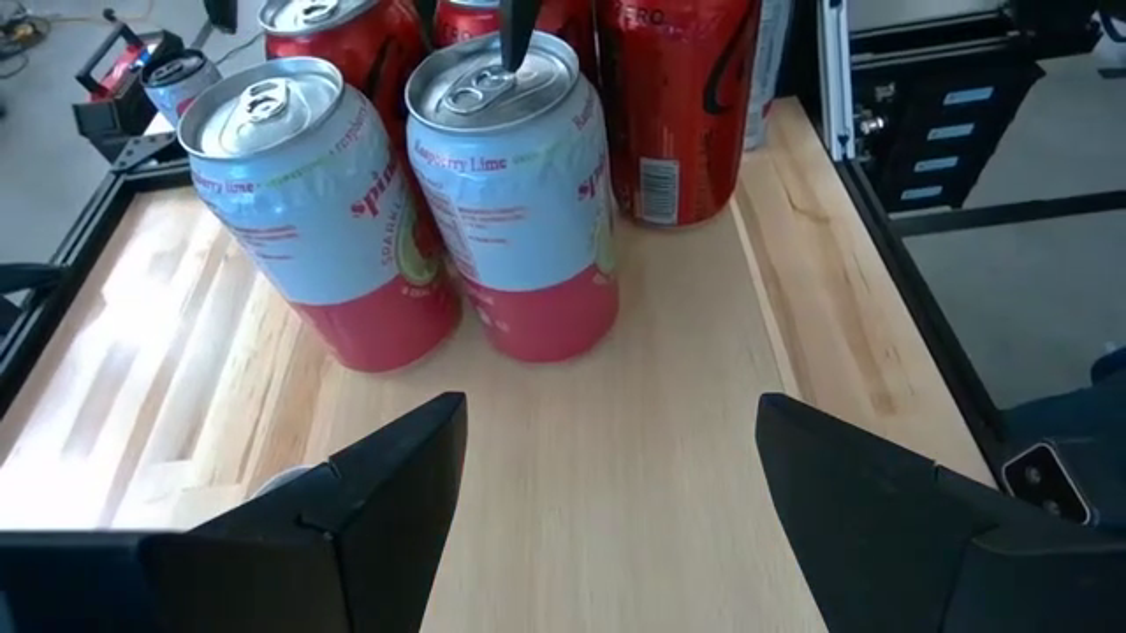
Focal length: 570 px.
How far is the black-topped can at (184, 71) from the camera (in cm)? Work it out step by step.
True size ≈ 5.7 cm
Opposite edges: (153, 103), (203, 53)
Size in pixels = √((203 - 153)² + (103 - 53)²) = 71 px
Depth = focal length · true size / size in pixels = 570 · 5.7 / 71 = 45.8 cm
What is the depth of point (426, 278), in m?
0.24
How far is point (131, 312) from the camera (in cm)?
52.1
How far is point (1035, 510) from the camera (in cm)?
6.3
